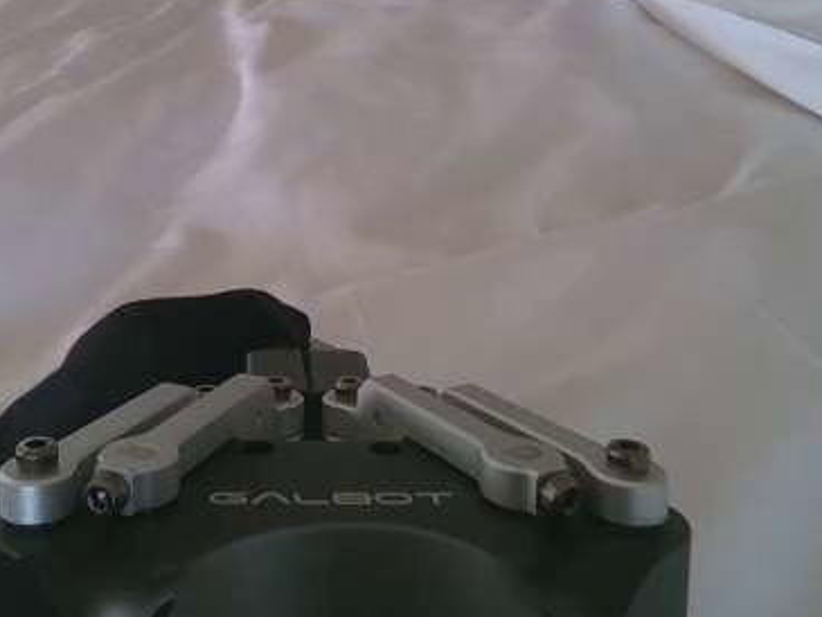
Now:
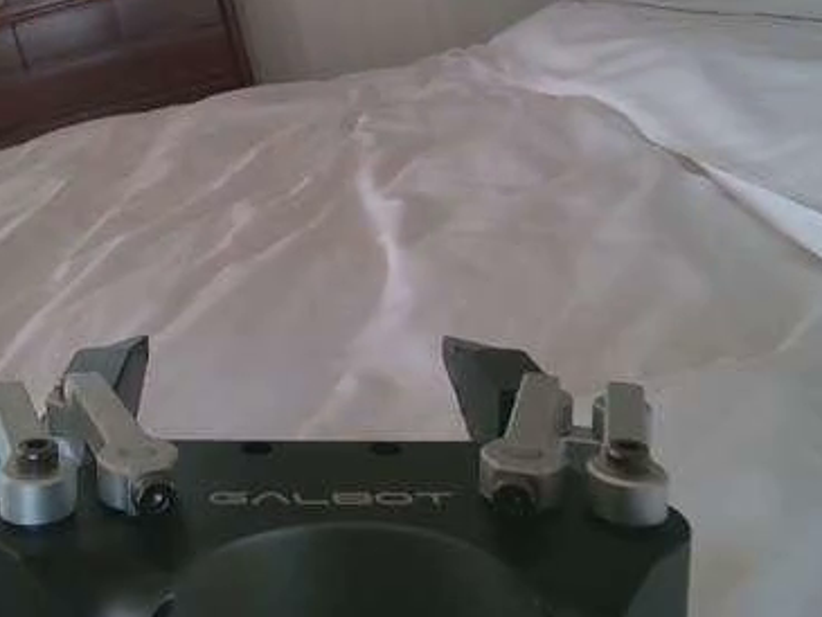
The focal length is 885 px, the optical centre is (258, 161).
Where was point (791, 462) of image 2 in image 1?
[750, 347]
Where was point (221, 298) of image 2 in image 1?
[30, 134]
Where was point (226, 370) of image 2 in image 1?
[17, 223]
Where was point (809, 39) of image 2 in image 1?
out of view
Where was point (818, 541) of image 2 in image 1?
[794, 466]
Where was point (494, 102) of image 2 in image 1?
out of view
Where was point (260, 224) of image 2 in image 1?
[100, 52]
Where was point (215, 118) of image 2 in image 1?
out of view
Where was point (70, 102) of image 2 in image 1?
out of view
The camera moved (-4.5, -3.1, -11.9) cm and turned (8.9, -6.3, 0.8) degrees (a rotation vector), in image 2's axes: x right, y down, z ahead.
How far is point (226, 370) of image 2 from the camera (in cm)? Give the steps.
Same point in image 1: (17, 223)
Lens distortion: small
Without the rotation = (17, 223) rotated by (-8.9, 6.3, -0.8) degrees = (117, 363)
Shift in x = 117 - 226 = -109 px
Pixels from centre = 117 - 258 = -141 px
Depth = (focal length × move right - pixels from centre × move ahead) / shift = (885 × (-4.5) - (-141) × (-11.9)) / (-109) = (-3982.5 - 1677.9) / (-109) = -5660.4 / (-109) = 51.9 cm
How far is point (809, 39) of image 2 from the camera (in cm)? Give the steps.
Same point in image 1: out of view, so can't triangulate
Estimated depth ≈ 66.8 cm
